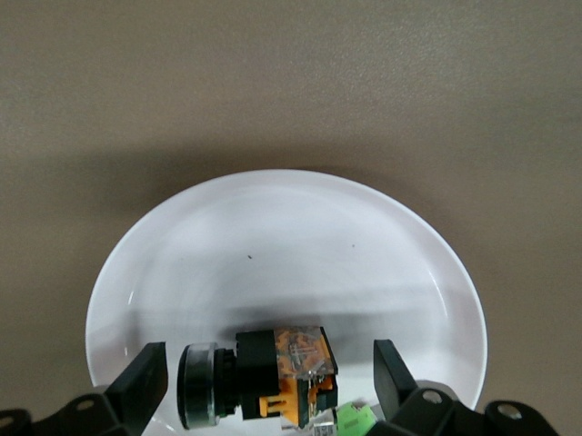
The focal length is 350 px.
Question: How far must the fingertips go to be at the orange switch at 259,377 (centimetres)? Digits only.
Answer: 2

